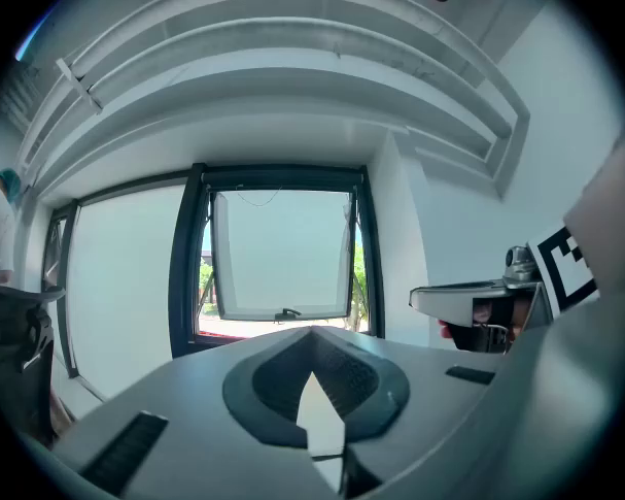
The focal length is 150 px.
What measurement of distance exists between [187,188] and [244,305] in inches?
28.98

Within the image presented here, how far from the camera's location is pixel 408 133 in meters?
0.533

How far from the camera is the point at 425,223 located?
45.0 cm

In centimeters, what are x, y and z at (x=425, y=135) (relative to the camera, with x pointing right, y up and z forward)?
(57.9, 57.9, 57.2)

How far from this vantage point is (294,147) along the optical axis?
650mm

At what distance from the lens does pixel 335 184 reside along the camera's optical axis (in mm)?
761

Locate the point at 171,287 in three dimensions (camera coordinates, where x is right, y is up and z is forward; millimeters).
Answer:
(-621, -169, 539)

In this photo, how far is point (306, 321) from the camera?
92.7 cm

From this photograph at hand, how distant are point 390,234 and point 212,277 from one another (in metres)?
0.938

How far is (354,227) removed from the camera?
867 mm

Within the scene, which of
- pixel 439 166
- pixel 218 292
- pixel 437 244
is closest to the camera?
pixel 437 244

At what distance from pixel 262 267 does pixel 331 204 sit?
0.542 metres

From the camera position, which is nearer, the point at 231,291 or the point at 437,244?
the point at 437,244

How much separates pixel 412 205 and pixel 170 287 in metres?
1.025

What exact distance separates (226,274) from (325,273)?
598 millimetres

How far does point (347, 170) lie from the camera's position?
78.5 centimetres

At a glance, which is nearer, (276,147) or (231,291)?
(276,147)

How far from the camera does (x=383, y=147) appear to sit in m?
0.594

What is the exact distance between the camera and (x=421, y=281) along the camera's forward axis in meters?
0.438

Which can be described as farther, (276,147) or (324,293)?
(324,293)

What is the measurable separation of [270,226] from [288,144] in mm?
435

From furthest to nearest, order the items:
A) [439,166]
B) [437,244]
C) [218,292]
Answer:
[218,292], [439,166], [437,244]

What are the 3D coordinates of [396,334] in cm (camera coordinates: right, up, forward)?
(33.9, -34.3, 54.0)
